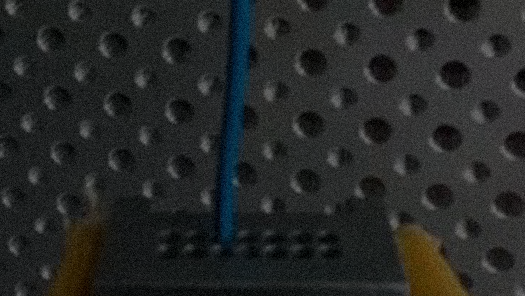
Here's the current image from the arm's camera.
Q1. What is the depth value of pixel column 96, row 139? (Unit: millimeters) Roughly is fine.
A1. Roughly 277 mm.

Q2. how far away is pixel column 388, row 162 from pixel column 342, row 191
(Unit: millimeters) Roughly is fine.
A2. That's roughly 19 mm.

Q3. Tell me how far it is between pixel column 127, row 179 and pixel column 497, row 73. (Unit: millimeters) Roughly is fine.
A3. Close to 121 mm.

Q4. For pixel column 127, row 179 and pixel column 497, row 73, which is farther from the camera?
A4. Pixel column 127, row 179 is farther.

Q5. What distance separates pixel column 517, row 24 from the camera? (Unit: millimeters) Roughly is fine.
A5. Around 233 mm.

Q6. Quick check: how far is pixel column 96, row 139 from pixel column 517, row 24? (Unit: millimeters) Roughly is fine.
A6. Roughly 133 mm.

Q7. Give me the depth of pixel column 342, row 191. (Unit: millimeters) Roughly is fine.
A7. I'd say 271 mm.

